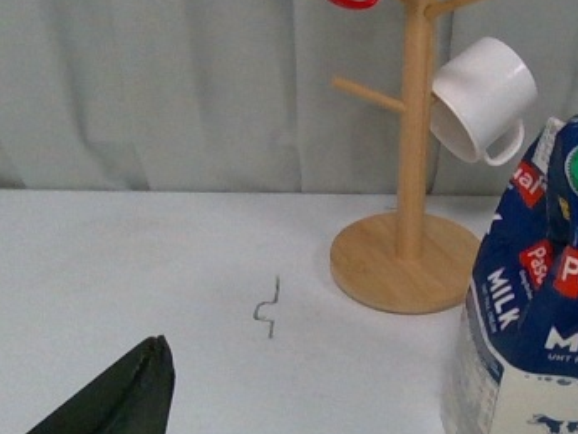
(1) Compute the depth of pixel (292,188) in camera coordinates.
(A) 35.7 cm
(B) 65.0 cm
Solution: (B) 65.0 cm
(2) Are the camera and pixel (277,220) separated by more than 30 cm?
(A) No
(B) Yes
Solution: (B) Yes
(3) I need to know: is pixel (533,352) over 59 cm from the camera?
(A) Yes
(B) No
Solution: (B) No
